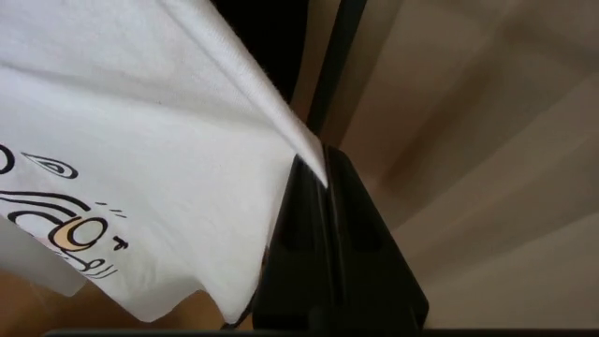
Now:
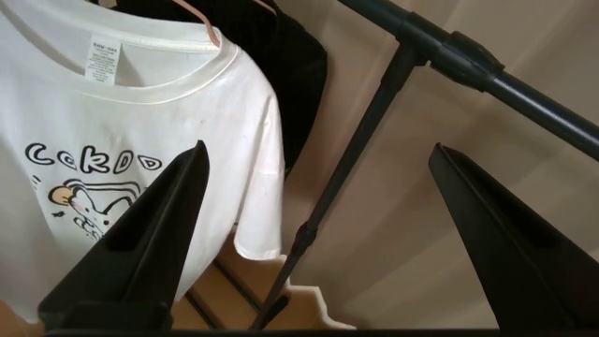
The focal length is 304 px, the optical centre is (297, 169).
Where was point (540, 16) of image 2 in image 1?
out of view
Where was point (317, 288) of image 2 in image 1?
hidden
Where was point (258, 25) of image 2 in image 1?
out of view
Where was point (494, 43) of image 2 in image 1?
out of view
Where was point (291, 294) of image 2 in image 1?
hidden
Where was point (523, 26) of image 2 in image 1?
out of view
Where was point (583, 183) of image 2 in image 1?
out of view
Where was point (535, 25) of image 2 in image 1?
out of view
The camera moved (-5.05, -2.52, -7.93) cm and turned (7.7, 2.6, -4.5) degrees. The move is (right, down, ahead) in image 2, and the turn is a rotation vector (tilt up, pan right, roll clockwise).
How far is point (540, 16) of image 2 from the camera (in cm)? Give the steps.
Match in image 1: out of view, so can't triangulate
Depth by eye ≈ 38.8 cm
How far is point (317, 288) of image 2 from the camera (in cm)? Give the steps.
Match in image 1: hidden, so can't triangulate
Depth by eye ≈ 126.3 cm
